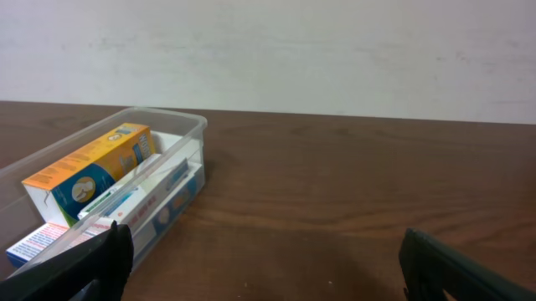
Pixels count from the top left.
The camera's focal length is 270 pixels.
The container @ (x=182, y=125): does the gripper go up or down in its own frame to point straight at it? down
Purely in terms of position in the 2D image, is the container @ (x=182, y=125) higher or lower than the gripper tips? higher
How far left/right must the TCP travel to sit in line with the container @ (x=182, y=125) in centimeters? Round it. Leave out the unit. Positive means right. -11
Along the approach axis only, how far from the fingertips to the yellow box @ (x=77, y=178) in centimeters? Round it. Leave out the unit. 16
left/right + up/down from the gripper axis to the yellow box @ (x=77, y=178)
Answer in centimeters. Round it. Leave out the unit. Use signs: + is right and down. -19, 7
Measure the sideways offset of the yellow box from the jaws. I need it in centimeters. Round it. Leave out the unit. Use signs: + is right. -19
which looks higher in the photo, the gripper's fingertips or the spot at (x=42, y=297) the gripper's fingertips
